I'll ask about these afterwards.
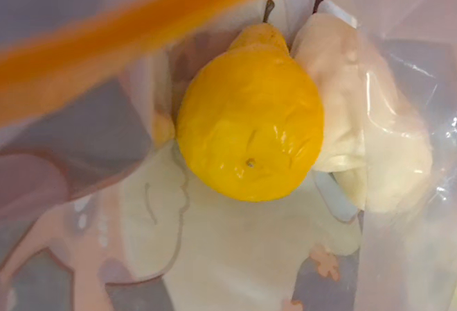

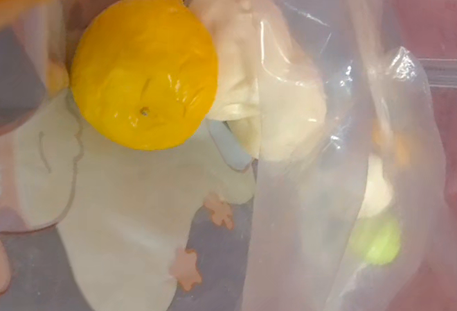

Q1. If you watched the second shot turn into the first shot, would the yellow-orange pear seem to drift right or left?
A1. right

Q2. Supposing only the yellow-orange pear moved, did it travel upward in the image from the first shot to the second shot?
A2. yes

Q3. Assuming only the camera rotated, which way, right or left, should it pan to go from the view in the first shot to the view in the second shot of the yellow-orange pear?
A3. right

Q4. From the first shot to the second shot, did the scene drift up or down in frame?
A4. up

